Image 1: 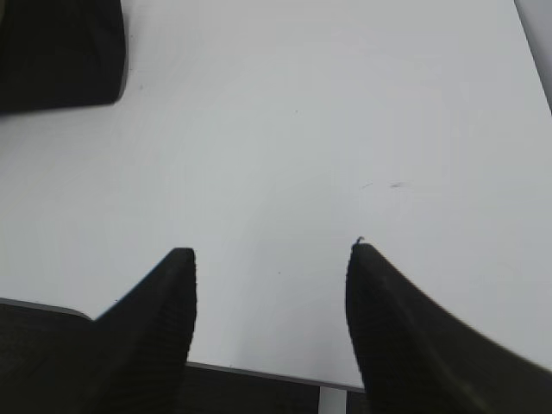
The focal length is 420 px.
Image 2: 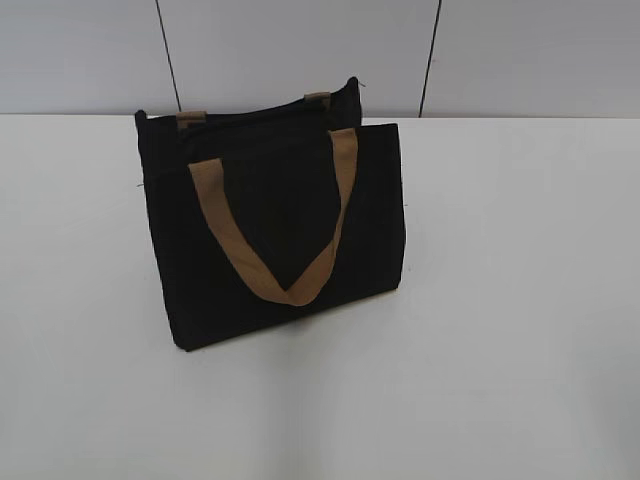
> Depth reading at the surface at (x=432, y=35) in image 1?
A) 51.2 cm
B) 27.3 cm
A)
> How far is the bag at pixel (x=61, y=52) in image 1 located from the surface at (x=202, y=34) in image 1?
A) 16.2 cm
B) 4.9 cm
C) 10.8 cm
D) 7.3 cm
A)
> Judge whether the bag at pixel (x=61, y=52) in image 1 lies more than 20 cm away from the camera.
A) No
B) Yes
B)
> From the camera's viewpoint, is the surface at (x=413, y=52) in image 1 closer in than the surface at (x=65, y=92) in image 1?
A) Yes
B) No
B)
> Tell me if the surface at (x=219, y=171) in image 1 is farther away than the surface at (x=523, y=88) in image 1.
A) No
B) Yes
A)
